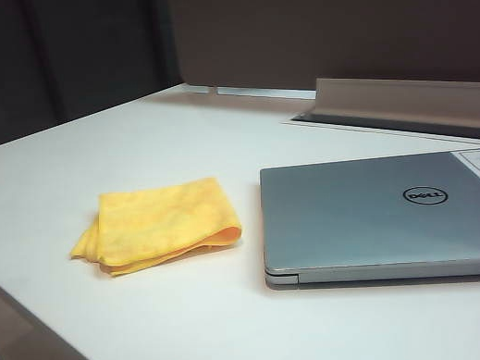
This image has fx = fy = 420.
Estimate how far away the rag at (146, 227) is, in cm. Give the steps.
Actual span ≈ 17.8 cm
Edges: (78, 241), (234, 210)
Span in pixels = √((234 − 78)² + (241 − 210)²) = 159 px
Distance from the camera = focal length × actual span ÷ span in pixels = 420 × 17.8 ÷ 159 = 47.0 cm
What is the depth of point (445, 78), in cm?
67.8
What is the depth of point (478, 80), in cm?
64.5
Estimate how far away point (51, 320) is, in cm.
36.5
